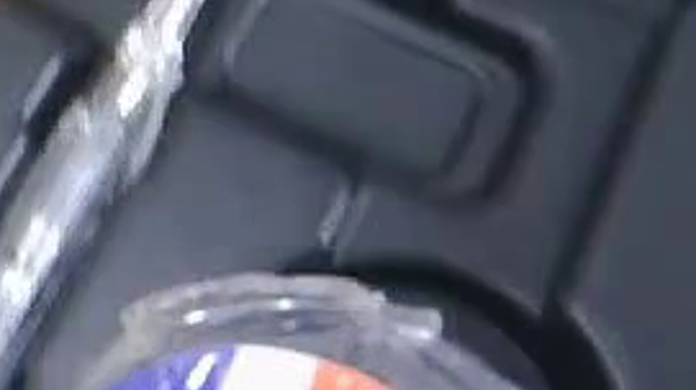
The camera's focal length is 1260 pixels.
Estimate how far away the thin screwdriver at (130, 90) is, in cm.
19.6
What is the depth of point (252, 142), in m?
0.189
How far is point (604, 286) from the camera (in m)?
0.182
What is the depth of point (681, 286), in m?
0.182
